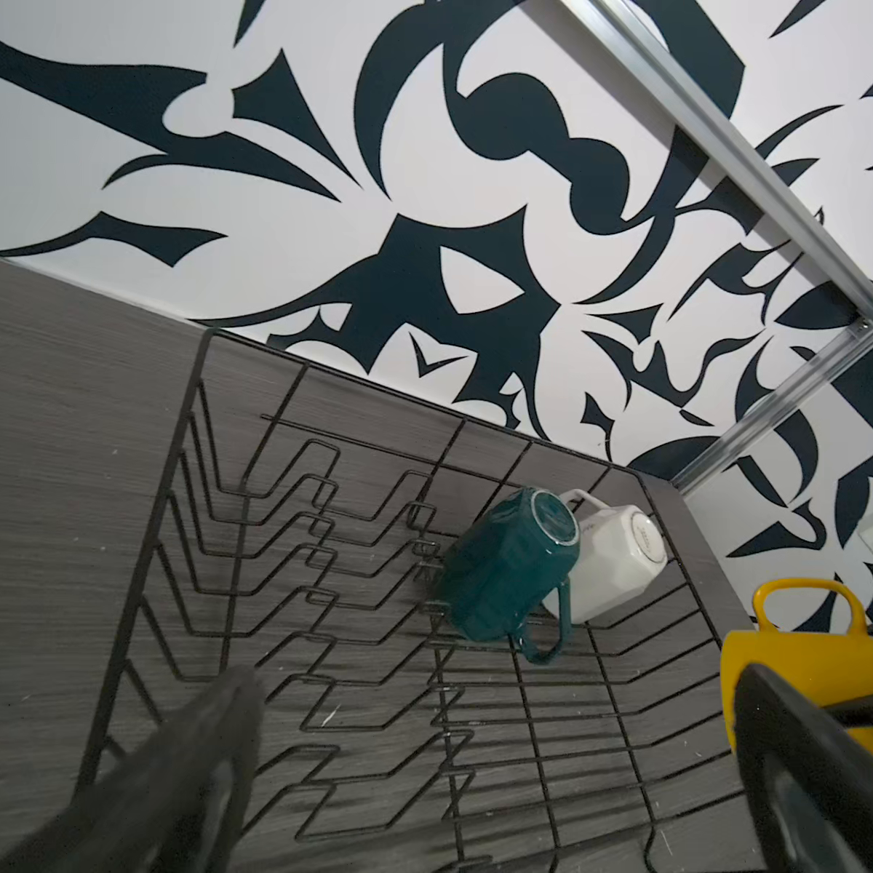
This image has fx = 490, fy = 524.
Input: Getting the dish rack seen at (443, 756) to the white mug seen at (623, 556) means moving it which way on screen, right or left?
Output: right
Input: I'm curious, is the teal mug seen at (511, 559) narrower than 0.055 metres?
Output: no
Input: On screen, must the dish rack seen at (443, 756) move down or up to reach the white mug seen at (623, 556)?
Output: up
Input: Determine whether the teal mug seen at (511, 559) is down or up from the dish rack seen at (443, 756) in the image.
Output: up
